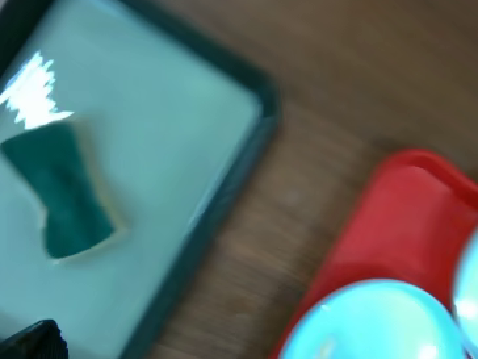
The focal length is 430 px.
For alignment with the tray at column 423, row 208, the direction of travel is right.
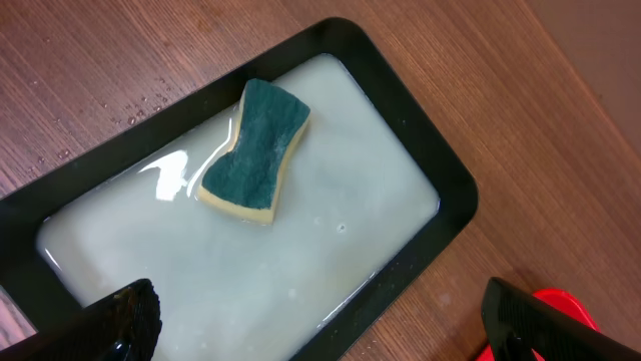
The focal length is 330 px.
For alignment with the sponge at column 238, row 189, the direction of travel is left.
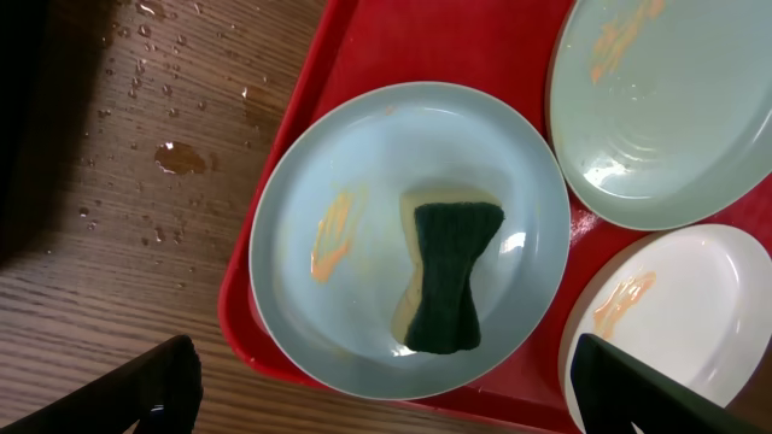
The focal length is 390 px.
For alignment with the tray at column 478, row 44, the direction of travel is right.
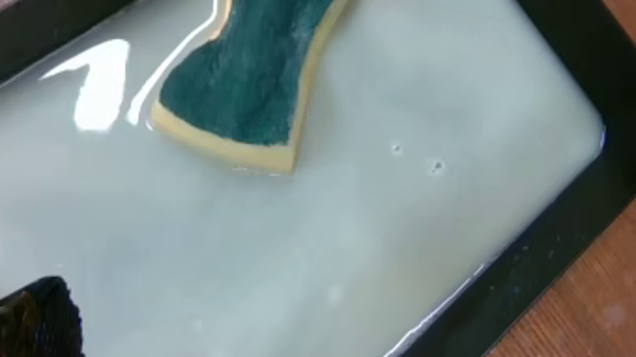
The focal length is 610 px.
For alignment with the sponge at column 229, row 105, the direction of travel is left.
